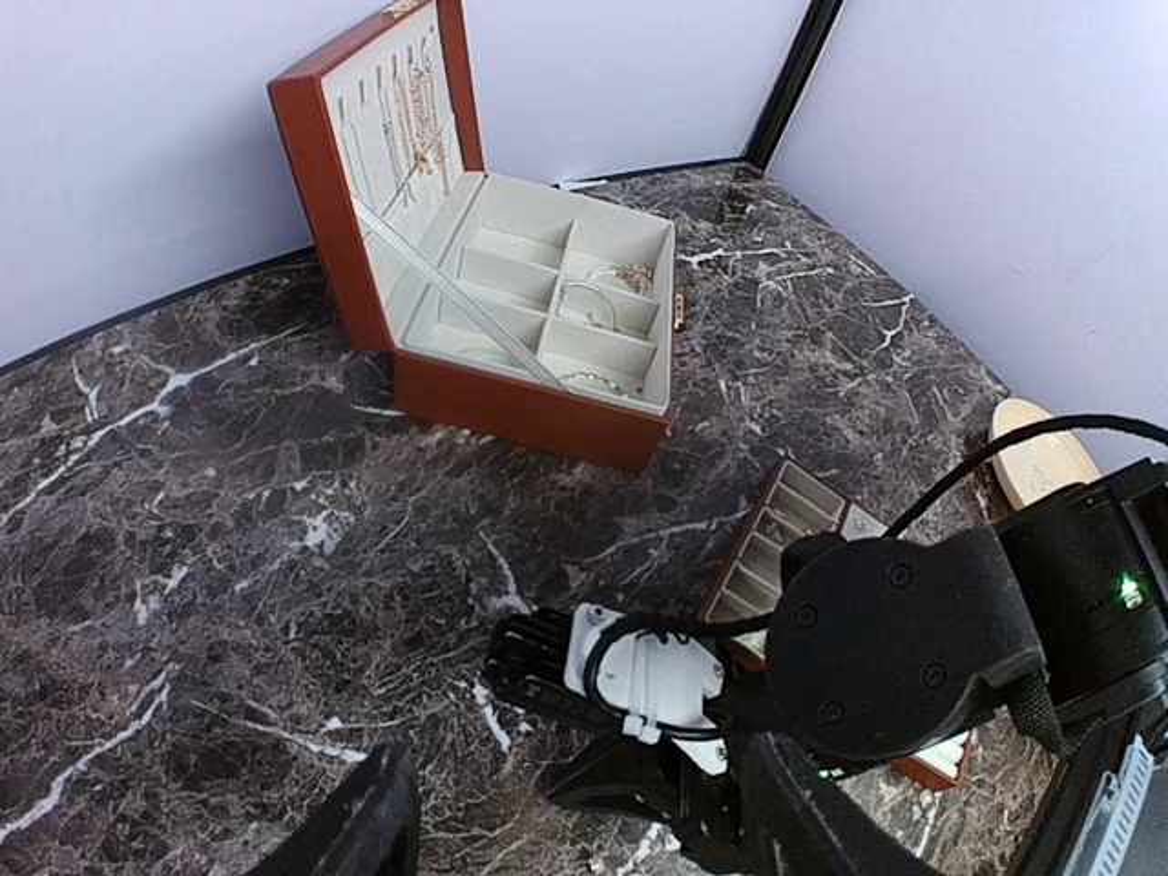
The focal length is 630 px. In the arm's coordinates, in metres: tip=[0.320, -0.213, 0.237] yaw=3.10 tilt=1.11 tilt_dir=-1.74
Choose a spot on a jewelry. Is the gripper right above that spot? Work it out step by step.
Jewelry: pixel (573, 283)
Spot straight below the gripper: (469, 834)
Offset right in the picture ≈ 0.047 m
Offset up in the picture ≈ 0.376 m
Picture right, in the arm's axes = (cos(yaw), sin(yaw)) = (cos(3.10), sin(3.10)) = (-0.999, 0.042)
Picture up, in the arm's axes = (-sin(yaw), cos(yaw)) = (-0.042, -0.999)
Move = offset right * picture right + offset up * picture up = 0.047 * (-0.999, 0.042) + 0.376 * (-0.042, -0.999) = (-0.063, -0.374) m
Goal = tip + move = (0.320, -0.213) + (-0.063, -0.374) = (0.257, -0.587) m
Length of the move = sqrt((-0.063)^2 + (-0.374)^2) = 0.379 m
Lined up (within 0.02 m)? 0.379 >= 0.02, so no
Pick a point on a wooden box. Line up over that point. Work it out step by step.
Wooden box: pixel (427, 227)
Spot straight below the gripper: (469, 834)
Offset right in the picture ≈ -0.069 m
Offset up in the picture ≈ 0.373 m
Picture right, in the arm's axes = (cos(yaw), sin(yaw)) = (cos(3.10), sin(3.10)) = (-0.999, 0.042)
Picture up, in the arm's axes = (-sin(yaw), cos(yaw)) = (-0.042, -0.999)
Move = offset right * picture right + offset up * picture up = -0.069 * (-0.999, 0.042) + 0.373 * (-0.042, -0.999) = (0.053, -0.376) m
Goal = tip + move = (0.320, -0.213) + (0.053, -0.376) = (0.373, -0.589) m
Length of the move = sqrt(0.053^2 + (-0.376)^2) = 0.380 m
Already lined up (within 0.02 m)? 0.380 >= 0.02, so no
